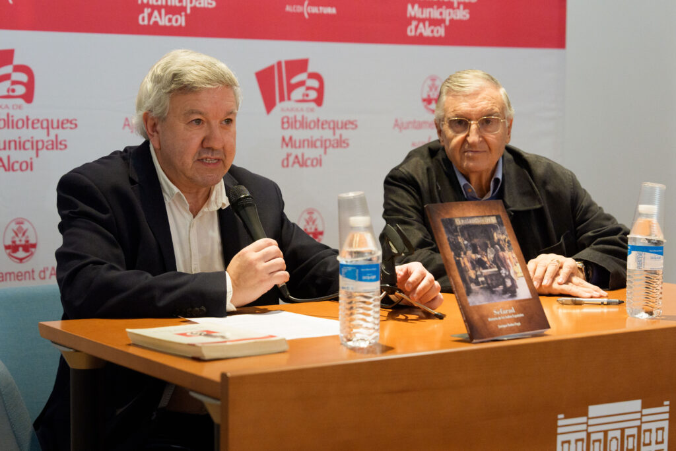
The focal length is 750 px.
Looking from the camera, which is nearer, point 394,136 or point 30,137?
point 30,137

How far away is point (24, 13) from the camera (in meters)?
2.95

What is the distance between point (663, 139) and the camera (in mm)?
4391

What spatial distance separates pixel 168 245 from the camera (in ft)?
6.98

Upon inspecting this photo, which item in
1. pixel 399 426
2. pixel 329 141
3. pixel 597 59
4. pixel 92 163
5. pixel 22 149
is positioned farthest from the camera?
pixel 597 59

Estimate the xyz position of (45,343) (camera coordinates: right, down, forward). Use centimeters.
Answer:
(-92, 37, 236)

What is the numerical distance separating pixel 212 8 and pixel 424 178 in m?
1.21

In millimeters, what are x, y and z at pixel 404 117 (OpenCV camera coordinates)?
(325, -526, 3654)

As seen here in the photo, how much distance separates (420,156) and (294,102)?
2.34 ft

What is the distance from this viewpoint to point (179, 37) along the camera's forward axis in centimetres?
322

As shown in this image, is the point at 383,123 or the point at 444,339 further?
the point at 383,123

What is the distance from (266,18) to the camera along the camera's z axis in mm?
3361

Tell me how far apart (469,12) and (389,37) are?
0.48 meters

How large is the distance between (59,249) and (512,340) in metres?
1.19

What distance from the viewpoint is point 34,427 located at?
219 cm

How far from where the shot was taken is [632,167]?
436cm

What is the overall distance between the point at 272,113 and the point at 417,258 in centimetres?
116

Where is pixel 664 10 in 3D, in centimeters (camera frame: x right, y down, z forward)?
(191, -125, 437)

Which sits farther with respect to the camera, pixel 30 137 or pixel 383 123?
pixel 383 123

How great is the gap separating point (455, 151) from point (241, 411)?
1.93 meters

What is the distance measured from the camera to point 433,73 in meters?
3.71

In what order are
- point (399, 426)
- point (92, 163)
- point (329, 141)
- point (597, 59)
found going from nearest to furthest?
point (399, 426), point (92, 163), point (329, 141), point (597, 59)

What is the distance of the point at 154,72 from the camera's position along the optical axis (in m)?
2.24
